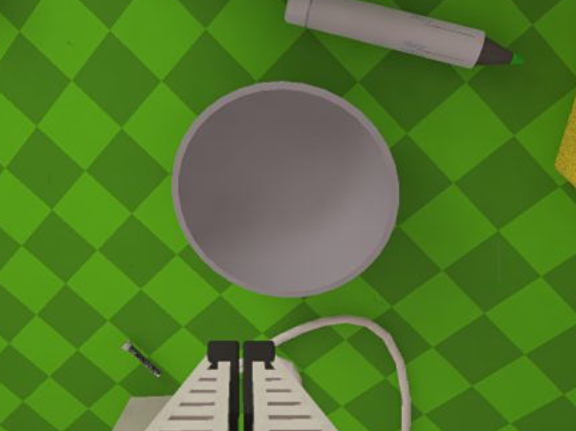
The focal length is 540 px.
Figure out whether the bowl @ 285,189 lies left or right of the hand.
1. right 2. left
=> 1.
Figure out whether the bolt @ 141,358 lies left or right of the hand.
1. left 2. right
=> 1.
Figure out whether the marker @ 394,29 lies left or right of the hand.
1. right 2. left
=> 1.
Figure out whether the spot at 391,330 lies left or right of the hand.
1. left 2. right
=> 2.
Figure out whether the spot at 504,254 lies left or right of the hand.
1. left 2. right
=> 2.
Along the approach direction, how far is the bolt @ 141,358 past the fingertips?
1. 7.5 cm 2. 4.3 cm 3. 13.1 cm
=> 3.
